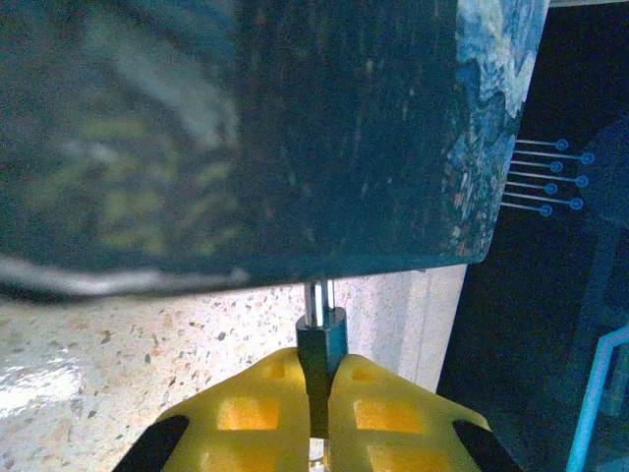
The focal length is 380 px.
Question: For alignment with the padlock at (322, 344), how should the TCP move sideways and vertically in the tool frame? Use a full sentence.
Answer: You point straight at the padlock at (322, 344) after moving 1 mm to the right and 14 mm up.

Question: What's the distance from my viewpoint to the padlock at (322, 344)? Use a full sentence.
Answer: Relative to the camera, the padlock at (322, 344) sits at a depth of 84 mm.

